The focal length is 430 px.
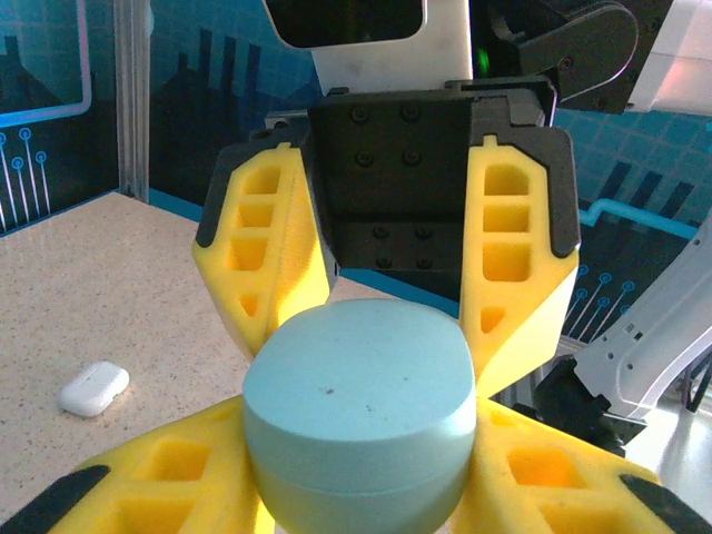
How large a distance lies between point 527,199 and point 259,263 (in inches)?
2.69

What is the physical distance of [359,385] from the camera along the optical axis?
0.221ft

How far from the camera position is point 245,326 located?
0.326ft

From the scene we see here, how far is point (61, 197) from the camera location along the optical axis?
2.304 feet

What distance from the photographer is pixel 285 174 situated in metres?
0.119

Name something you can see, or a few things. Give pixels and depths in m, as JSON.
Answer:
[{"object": "light blue charging case", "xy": [356, 412], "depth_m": 0.062}]

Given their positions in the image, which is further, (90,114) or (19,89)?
(90,114)

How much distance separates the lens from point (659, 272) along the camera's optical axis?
649 millimetres

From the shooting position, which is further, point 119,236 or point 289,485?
point 119,236

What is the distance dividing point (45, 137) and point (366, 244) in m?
0.689

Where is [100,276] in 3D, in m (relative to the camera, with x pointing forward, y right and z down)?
(0.583, -0.346, 0.014)

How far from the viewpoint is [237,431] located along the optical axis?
0.072 m

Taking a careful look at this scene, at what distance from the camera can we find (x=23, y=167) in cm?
62.3

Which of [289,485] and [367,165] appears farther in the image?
[367,165]

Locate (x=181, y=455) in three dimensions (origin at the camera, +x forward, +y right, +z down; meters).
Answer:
(0.068, -0.028, 0.030)

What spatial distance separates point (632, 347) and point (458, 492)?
1.208 ft

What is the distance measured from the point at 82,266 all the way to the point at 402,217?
583mm

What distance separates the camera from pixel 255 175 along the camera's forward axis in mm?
122
